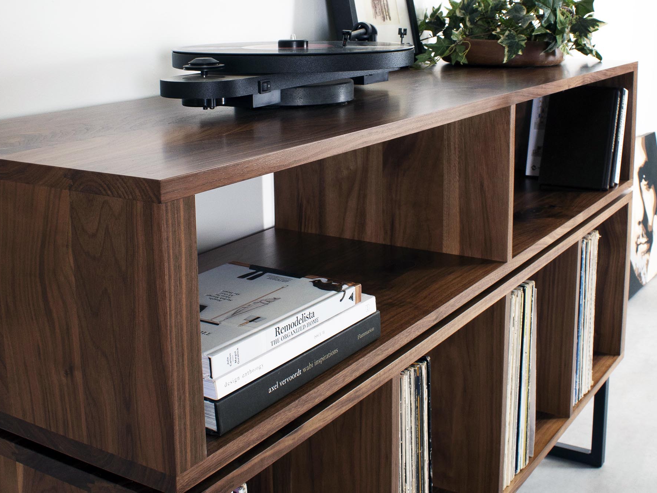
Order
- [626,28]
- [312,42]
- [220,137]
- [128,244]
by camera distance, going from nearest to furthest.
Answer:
[128,244] < [220,137] < [312,42] < [626,28]

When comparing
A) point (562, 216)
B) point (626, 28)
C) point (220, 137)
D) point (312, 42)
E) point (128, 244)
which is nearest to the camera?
point (128, 244)

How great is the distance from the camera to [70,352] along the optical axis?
0.70 m

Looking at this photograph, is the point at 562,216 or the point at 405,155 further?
the point at 562,216

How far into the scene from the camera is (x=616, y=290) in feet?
6.36

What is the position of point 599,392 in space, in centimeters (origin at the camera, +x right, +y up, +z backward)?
(76, -41, -210)

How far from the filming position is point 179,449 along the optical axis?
0.66m

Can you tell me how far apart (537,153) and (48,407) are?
147cm

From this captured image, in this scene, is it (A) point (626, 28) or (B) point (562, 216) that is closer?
(B) point (562, 216)

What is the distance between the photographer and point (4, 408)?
777 mm

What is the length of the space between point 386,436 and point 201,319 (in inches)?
13.3

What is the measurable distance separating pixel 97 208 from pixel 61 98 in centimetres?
54

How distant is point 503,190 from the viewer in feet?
3.97

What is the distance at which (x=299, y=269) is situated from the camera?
1.21 metres

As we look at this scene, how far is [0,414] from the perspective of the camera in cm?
79

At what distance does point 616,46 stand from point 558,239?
6.75ft

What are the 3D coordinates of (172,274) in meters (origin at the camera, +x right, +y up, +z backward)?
(-0.13, -0.02, -0.62)

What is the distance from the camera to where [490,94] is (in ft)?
3.77

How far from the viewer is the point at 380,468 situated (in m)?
1.04

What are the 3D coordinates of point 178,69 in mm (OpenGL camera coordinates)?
(-254, 298, -1249)

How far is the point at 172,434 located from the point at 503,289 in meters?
0.74

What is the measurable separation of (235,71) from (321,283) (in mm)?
306

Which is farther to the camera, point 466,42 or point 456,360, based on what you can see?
point 466,42
